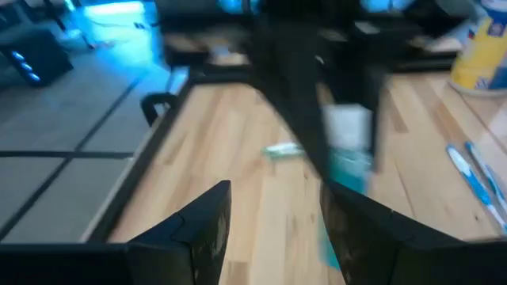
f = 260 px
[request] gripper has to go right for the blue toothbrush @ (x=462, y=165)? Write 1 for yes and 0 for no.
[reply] 1
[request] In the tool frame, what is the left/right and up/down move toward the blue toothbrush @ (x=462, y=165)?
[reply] right by 31.2 centimeters and down by 10.9 centimeters
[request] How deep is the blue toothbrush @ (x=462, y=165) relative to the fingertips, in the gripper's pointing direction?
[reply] 26.6 centimeters
